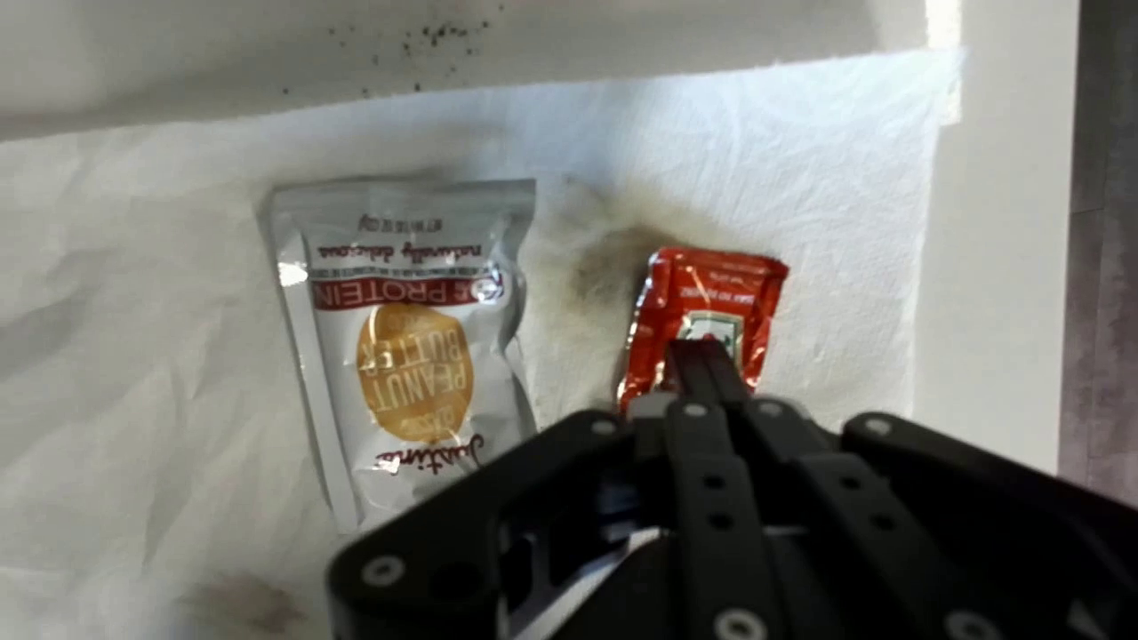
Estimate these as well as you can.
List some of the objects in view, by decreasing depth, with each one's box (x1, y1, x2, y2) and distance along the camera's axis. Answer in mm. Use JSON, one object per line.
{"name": "white paper sheet", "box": [0, 52, 956, 638], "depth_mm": 195}
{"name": "red ketchup packet", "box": [618, 247, 789, 412], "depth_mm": 177}
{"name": "peanut butter packet", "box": [269, 180, 535, 532], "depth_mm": 173}

